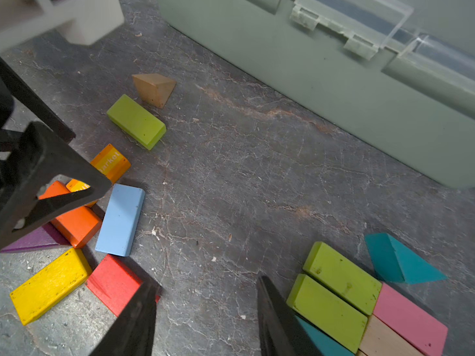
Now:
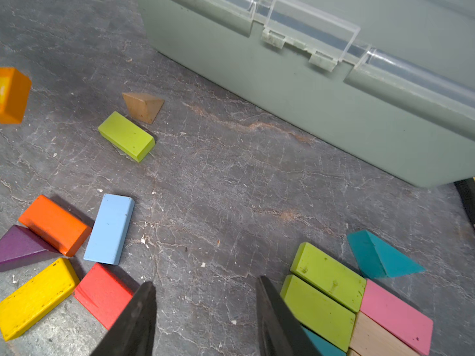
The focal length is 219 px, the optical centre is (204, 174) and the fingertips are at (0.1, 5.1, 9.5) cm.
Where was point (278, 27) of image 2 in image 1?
[312, 4]
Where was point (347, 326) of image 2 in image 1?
[358, 329]
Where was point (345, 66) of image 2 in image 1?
[387, 54]
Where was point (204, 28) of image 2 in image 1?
[223, 1]
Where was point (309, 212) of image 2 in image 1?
[326, 209]
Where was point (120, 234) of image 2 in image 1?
[131, 226]
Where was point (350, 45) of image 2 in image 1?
[397, 29]
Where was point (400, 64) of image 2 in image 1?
[455, 55]
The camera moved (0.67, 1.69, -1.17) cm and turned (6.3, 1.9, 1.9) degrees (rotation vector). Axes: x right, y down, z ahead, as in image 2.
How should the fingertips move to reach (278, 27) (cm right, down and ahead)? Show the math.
In image 1: (312, 4)
Lens distortion: small
Corrected for the turn = (312, 4) rotated by (-6.3, -1.9, -1.9) degrees = (291, 39)
Shift in x = 291 − 278 = 13 px
Pixels from centre = 291 − 204 = 87 px
Depth = (focal length × move right − pixels from centre × move ahead) ÷ shift = (219 × 0.67 − 87 × (-1.17)) ÷ 13 = (146.73 − (-101.79)) ÷ 13 = 248.52 ÷ 13 = 19.1 cm
Right of the camera ≈ 6.6 cm
Down from the camera ≈ -12.0 cm
Offset = (right, down, depth) − fingertips = (6.6, -12.0, 19.1) − (0.1, 5.1, 9.5) = (6.5, -17.1, 9.6) cm
Between the fingers? no
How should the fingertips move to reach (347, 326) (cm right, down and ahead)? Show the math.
In image 1: (358, 329)
Lens distortion: small
Corrected for the turn = (358, 329) rotated by (-6.3, -1.9, -1.9) degrees = (366, 358)
Shift in y = 358 − 326 = 32 px
Pixels from centre = 358 − 174 = 184 px
Depth = (focal length × move down − pixels from centre × move ahead) ÷ shift = (219 × 1.69 − 184 × (-1.17)) ÷ 32 = (370.11 − (-215.28)) ÷ 32 = 585.39 ÷ 32 = 18.3 cm
Right of the camera ≈ 12.0 cm
Down from the camera ≈ 11.9 cm
Offset = (right, down, depth) − fingertips = (12.0, 11.9, 18.3) − (0.1, 5.1, 9.5) = (11.9, 6.8, 8.8) cm
Between the fingers? no
